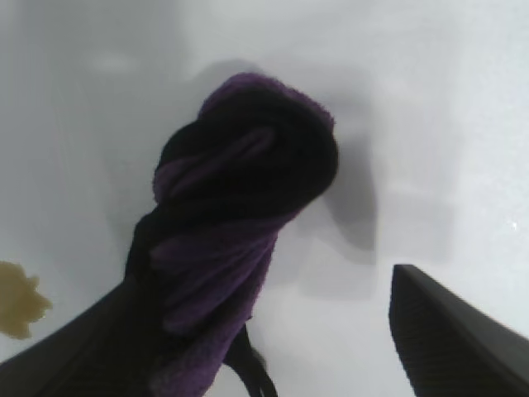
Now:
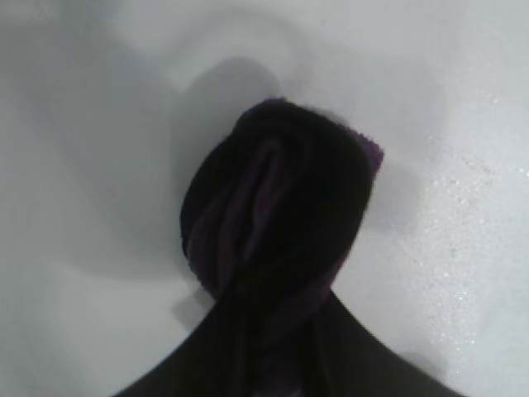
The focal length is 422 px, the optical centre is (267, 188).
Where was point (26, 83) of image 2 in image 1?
out of view
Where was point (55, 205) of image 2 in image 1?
out of view
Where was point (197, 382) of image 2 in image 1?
on the gripper
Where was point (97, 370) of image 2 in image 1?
out of view
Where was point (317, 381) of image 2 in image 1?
on the gripper
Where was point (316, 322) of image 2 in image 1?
on the gripper
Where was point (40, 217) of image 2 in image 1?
out of view
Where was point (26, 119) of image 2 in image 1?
out of view
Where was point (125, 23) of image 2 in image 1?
out of view
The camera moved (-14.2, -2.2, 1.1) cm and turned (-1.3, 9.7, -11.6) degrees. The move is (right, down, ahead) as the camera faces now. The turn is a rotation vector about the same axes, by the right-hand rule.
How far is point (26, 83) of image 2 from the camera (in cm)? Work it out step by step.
Match in image 1: out of view, so can't triangulate
Depth ≈ 13.4 cm
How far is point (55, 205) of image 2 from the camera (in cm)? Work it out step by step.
Match in image 1: out of view, so can't triangulate
Depth ≈ 14.6 cm
